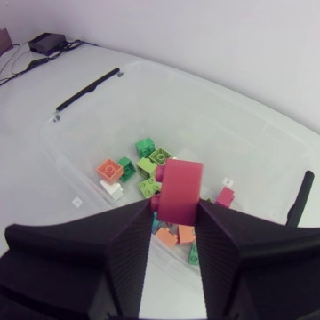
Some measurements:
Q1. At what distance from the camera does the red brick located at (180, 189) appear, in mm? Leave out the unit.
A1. 95

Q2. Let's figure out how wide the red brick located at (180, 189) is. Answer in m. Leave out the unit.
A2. 0.019

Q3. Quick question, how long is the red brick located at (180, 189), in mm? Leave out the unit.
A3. 31

